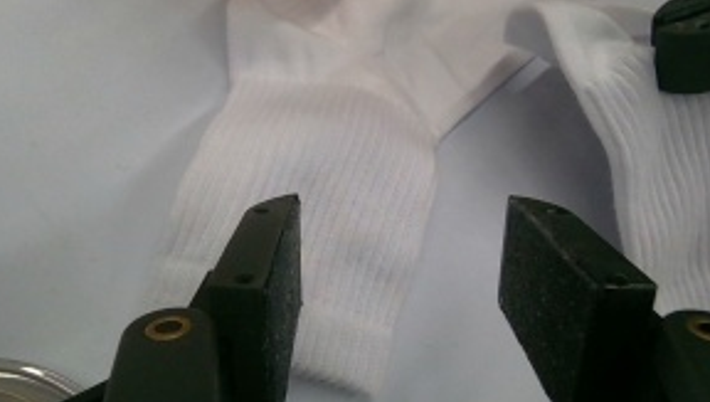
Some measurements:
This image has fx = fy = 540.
Tell me how far into the scene the spot at <442, 385> sits, measured from the camera.
The camera is 0.163 meters from the spot at <442, 385>.
How much distance separates the camera from the spot at <457, 319>?
0.174 meters or so.
How far is the spot at <457, 319> away from the spot at <183, 215>?
0.092 meters or so.
